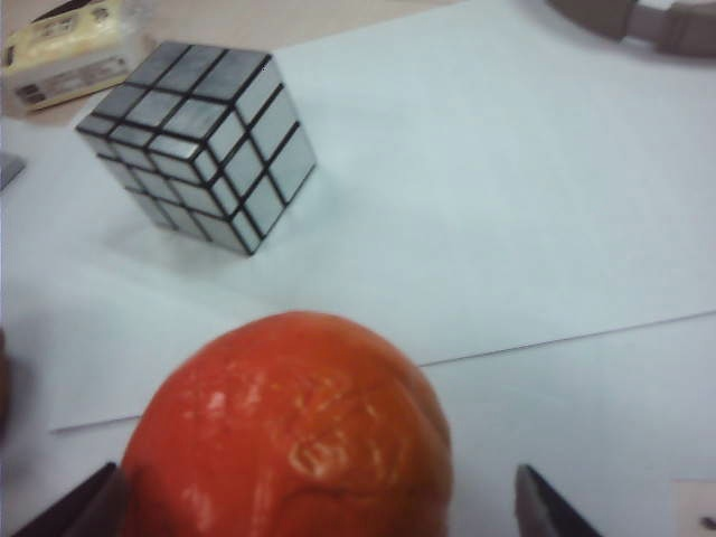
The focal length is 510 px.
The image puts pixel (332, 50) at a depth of 0.287m.
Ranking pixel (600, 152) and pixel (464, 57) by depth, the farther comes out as pixel (464, 57).
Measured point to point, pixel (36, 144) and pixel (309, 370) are 0.274m apart.
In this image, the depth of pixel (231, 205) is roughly 0.194m.
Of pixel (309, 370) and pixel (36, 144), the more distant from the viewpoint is pixel (36, 144).
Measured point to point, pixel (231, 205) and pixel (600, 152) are 0.152m apart.
